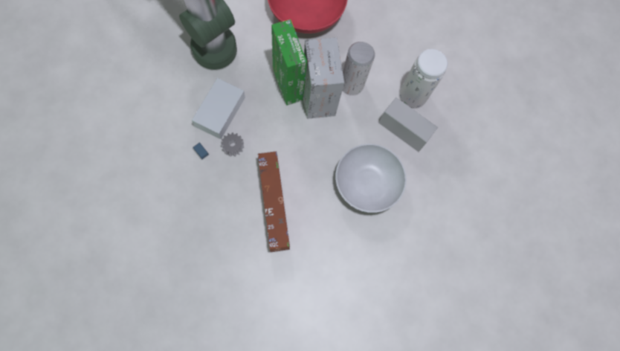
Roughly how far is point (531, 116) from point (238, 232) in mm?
676

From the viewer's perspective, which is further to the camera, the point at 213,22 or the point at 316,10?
the point at 316,10

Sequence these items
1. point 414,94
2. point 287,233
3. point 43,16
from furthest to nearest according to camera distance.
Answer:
point 43,16 > point 414,94 > point 287,233

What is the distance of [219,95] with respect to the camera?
1.008m

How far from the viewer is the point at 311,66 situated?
905mm

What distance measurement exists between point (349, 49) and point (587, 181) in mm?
576

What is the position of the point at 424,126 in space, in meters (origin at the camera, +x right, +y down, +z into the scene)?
(0.229, -0.099, 0.986)

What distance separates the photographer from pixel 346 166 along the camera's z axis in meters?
1.002

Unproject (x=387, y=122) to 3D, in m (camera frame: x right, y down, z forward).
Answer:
(0.160, -0.110, 1.018)

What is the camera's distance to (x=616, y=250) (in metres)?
1.001

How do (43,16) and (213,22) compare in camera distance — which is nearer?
(213,22)

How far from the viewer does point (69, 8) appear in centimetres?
108.3

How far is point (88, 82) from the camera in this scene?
103.8 cm

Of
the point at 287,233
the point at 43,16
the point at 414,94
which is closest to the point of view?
the point at 287,233

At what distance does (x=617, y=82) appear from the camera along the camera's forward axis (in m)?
1.109

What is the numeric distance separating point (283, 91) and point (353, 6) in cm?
28.1

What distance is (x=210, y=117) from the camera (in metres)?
0.994

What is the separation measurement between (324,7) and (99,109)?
1.758ft

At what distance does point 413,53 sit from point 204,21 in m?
0.462

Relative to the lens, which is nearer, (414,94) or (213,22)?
(213,22)

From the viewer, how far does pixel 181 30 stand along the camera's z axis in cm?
108.4

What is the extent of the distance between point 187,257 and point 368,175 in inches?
15.48

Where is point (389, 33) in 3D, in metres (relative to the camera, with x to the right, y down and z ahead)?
(0.178, -0.320, 1.111)
